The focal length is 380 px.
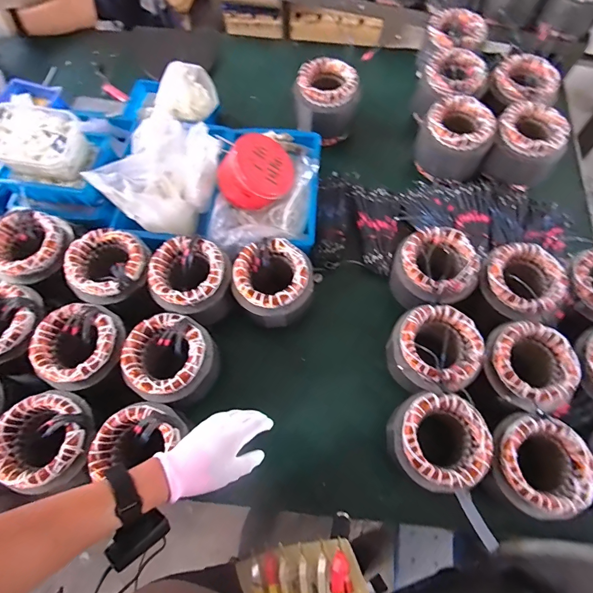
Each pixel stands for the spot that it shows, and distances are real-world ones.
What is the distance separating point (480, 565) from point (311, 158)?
83.6 cm

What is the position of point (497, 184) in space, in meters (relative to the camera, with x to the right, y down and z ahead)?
(0.459, -0.255, 0.858)

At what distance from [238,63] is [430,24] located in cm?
52.6

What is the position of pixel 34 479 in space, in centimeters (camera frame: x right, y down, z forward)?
(-38.5, 26.9, 56.5)

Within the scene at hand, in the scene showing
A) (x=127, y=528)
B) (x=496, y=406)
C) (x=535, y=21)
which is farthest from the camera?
(x=535, y=21)

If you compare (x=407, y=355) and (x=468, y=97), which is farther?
(x=468, y=97)

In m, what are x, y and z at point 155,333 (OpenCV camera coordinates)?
(-0.247, 0.066, 0.672)

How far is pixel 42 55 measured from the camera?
3.919 feet

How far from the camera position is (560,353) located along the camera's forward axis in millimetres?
619

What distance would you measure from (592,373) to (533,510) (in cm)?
23.5

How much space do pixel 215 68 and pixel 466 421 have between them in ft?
3.611

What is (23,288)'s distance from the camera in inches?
27.40

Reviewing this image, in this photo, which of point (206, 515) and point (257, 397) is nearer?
point (257, 397)

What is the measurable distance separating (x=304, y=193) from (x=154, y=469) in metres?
0.576

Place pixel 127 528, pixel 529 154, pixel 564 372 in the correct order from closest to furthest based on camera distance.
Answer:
pixel 127 528, pixel 564 372, pixel 529 154

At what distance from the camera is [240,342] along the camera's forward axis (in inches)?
30.60

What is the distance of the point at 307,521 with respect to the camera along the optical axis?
2.239 feet

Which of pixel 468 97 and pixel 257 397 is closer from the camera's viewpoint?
pixel 257 397

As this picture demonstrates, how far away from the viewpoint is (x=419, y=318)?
64.3 centimetres

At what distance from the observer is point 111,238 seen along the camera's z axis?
28.52 inches

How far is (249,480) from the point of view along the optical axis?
702 millimetres

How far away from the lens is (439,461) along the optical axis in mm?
678

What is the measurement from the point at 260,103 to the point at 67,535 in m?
0.998
